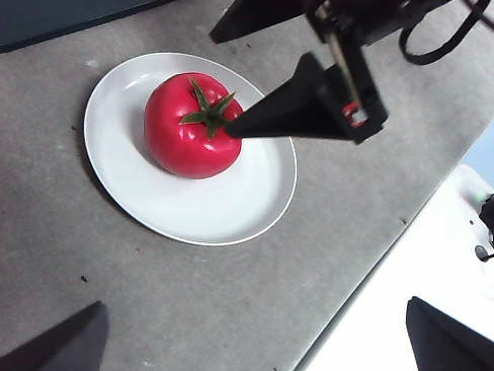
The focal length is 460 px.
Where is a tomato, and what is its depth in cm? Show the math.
Position in the image: (188, 108)
Edge pixels: (191, 177), (194, 72)
Span in the image = sqrt((194 - 191)**2 + (177 - 72)**2) = 105 px
Actual span ~ 8.4 cm
Depth = focal length * actual span / span in the image = 460 * 8.4 / 105 = 36.8 cm
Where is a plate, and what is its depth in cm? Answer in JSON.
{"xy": [229, 208], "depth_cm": 39.7}
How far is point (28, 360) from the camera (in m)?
0.090
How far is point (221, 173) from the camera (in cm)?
40.9
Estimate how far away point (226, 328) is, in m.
0.354
